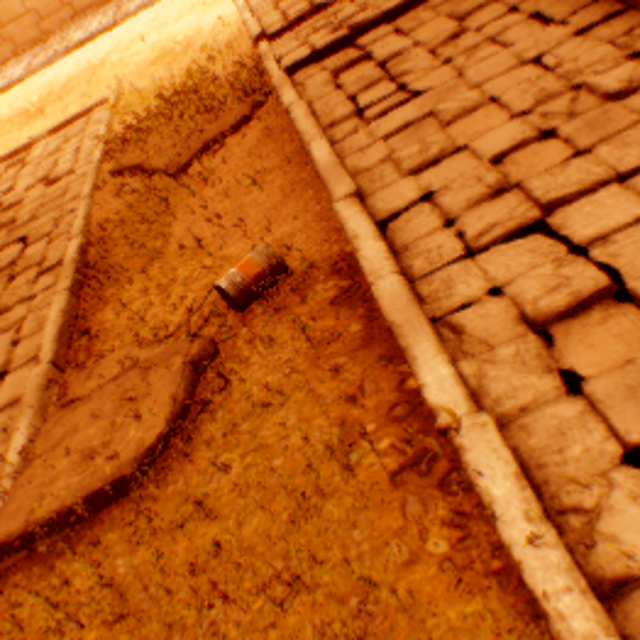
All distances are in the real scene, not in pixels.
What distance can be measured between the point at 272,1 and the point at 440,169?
55.2 ft

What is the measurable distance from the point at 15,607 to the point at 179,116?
1450cm

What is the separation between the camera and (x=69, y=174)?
21.6 metres

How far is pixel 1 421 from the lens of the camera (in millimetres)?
11813

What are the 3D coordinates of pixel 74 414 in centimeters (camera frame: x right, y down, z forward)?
(-325, 121, 1011)

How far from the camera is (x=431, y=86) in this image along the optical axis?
13.0 meters

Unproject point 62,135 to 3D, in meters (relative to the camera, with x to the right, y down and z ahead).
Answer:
(-8.98, -6.43, 26.07)

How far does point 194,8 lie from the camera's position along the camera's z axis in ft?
97.8

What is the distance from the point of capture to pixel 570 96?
10.5 m

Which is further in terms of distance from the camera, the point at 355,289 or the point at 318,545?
the point at 355,289

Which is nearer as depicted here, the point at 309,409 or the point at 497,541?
the point at 497,541

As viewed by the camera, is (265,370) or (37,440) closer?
(265,370)

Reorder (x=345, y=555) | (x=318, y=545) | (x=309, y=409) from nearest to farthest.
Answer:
(x=345, y=555) → (x=318, y=545) → (x=309, y=409)

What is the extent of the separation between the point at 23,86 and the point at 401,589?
33.3 m

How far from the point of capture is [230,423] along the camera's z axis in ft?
26.6

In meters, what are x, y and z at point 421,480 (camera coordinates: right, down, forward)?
(0.76, 1.23, 6.26)

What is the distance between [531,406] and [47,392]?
7.81 m

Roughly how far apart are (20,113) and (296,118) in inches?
809

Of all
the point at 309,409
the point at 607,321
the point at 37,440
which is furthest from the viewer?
the point at 37,440

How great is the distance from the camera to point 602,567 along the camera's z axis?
5233 mm

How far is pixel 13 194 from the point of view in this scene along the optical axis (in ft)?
74.9

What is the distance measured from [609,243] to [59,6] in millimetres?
42362

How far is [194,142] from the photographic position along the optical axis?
57.2 feet
